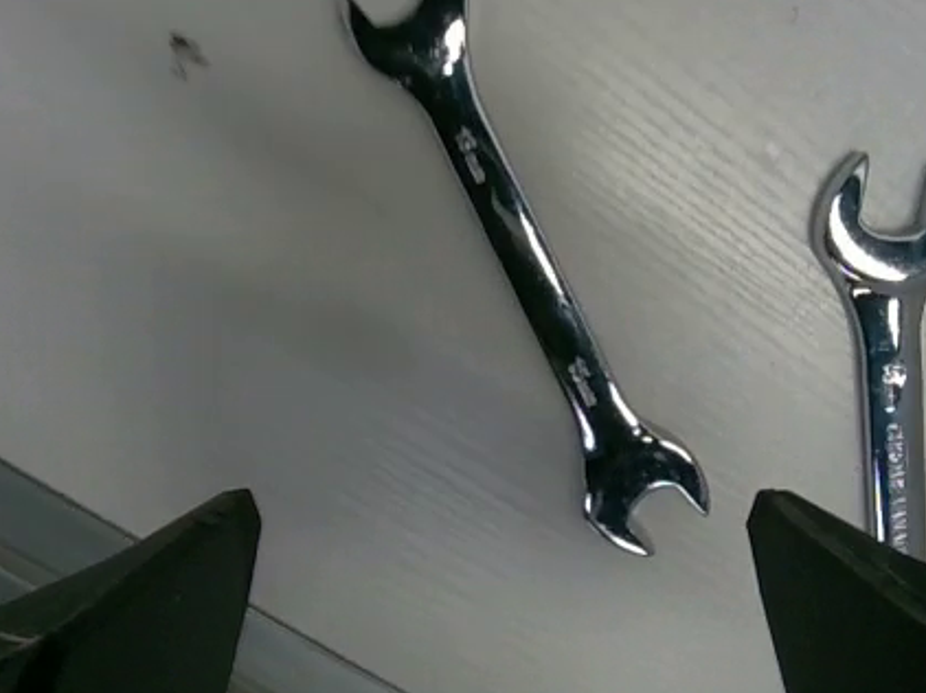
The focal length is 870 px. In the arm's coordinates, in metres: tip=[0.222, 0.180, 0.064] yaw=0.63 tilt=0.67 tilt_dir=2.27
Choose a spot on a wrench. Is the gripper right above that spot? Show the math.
Wrench: at (418, 51)
Spot straight below the gripper: (518, 419)
Gap right in the picture ≈ -0.022 m
Gap up in the picture ≈ 0.088 m
Picture right, in the arm's axes = (cos(yaw), sin(yaw)) = (cos(0.63), sin(0.63)) = (0.808, 0.589)
Picture up, in the arm's axes = (-sin(yaw), cos(yaw)) = (-0.589, 0.808)
Move = gap right × picture right + gap up × picture up = -0.022 × (0.808, 0.589) + 0.088 × (-0.589, 0.808) = (-0.070, 0.058) m
Target = tip + move = (0.222, 0.180) + (-0.070, 0.058) = (0.152, 0.238) m
Distance to move = √((-0.070)² + 0.058²) = 0.091 m
Lined up (within 0.02 m)? 0.091 ≥ 0.02, so no
